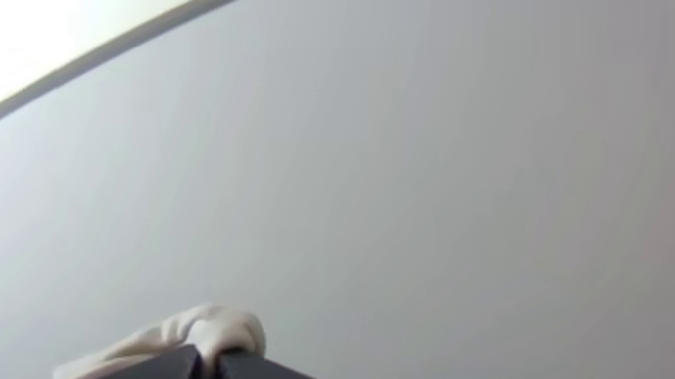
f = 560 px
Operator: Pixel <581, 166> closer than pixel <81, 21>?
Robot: yes
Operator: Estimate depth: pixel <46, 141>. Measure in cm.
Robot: Around 77.0 centimetres.
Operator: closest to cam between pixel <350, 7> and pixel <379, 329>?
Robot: Pixel <379, 329>, I think.
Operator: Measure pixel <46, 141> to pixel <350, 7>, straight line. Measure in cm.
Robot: My estimate is 49.9 centimetres.
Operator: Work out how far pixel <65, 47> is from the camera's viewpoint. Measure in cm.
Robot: Approximately 80.2 centimetres.
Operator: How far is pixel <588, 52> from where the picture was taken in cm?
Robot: 66.7 centimetres.
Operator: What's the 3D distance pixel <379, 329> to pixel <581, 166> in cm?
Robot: It comes to 31.7 centimetres.
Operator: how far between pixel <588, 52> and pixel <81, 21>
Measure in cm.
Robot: Just about 76.4 centimetres.
